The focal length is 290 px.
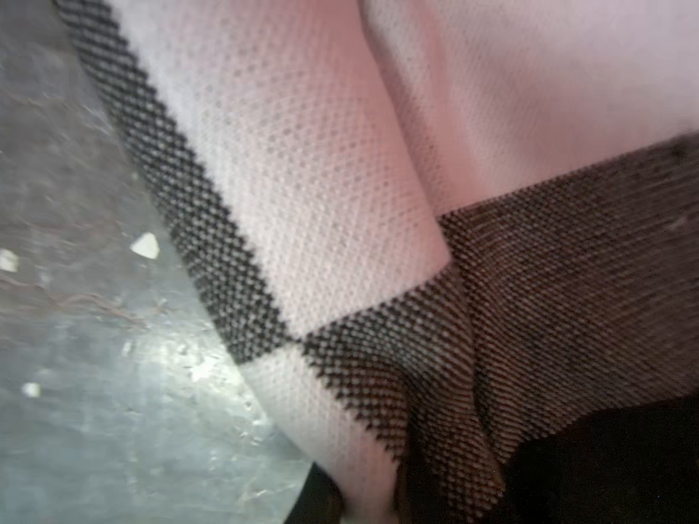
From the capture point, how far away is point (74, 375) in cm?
11.2

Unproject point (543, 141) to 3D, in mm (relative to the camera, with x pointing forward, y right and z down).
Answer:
(93, 64, -37)

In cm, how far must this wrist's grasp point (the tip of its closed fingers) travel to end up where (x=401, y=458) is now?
2.6

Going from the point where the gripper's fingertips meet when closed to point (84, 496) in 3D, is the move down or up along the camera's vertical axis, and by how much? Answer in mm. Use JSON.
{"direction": "down", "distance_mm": 32}

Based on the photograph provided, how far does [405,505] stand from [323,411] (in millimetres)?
26

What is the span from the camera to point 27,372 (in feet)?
0.369

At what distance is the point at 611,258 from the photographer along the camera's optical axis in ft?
0.312

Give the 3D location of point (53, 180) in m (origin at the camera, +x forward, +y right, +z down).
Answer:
(0.109, -0.105, -0.027)

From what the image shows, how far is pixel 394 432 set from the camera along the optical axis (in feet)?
0.231

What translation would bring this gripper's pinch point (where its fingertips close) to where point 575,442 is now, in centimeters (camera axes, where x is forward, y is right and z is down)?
(0.5, 7.5, 1.1)

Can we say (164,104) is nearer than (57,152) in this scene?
Yes

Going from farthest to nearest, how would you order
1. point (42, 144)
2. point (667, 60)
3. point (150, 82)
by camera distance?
1. point (42, 144)
2. point (667, 60)
3. point (150, 82)

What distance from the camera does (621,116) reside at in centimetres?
9.1

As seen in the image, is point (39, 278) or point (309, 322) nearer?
point (309, 322)

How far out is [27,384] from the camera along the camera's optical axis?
0.370ft

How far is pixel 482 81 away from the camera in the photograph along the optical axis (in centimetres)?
9.2

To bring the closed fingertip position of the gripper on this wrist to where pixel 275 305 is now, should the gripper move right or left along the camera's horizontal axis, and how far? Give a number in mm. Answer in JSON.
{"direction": "left", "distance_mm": 22}

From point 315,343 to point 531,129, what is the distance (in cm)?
9.2

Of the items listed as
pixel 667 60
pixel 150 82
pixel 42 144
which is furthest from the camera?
pixel 42 144

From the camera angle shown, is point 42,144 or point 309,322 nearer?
point 309,322

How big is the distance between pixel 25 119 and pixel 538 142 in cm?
17.7

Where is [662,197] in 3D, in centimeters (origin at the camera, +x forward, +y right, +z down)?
(9.2, 10.5, -2.0)

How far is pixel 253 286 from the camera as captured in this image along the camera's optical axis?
0.068 meters

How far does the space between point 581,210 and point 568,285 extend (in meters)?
0.024

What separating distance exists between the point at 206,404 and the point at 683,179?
0.181 metres

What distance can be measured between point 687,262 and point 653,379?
0.130ft

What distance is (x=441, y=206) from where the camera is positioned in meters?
0.095
